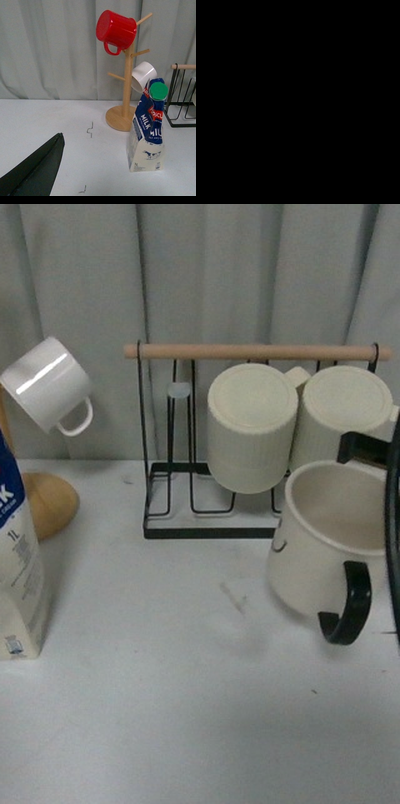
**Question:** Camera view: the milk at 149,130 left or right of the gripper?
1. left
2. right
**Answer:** 2

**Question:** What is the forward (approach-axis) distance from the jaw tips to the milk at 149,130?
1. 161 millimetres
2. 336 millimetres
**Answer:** 1

